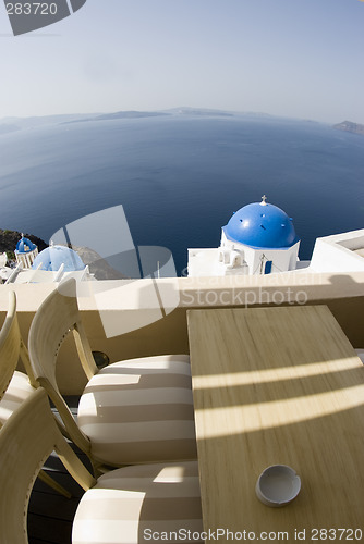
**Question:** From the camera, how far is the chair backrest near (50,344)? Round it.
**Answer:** Close to 4 feet.

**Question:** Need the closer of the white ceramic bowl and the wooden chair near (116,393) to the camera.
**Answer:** The white ceramic bowl is closest.

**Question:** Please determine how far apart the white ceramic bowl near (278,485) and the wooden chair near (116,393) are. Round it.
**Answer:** Around 2 feet.

